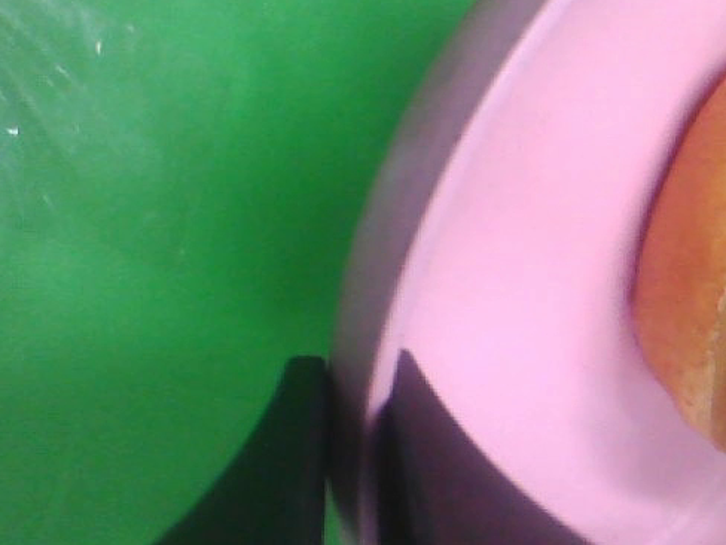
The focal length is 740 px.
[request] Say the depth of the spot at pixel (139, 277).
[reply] ~20.1 cm
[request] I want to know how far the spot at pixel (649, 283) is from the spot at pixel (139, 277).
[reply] ~12.7 cm
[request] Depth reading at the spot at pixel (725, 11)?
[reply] ~13.5 cm
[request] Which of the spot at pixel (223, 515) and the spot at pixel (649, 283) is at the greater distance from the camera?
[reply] the spot at pixel (649, 283)
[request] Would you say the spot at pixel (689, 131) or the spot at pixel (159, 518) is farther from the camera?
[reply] the spot at pixel (159, 518)
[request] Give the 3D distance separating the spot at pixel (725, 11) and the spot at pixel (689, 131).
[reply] ~2.4 cm
